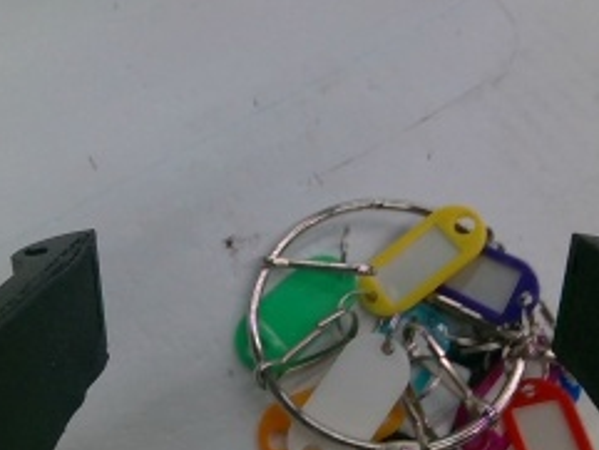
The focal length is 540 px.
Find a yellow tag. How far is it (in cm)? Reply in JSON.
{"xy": [438, 247], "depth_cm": 17.9}
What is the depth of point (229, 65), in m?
0.214
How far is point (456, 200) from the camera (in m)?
0.206
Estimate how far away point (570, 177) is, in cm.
21.6
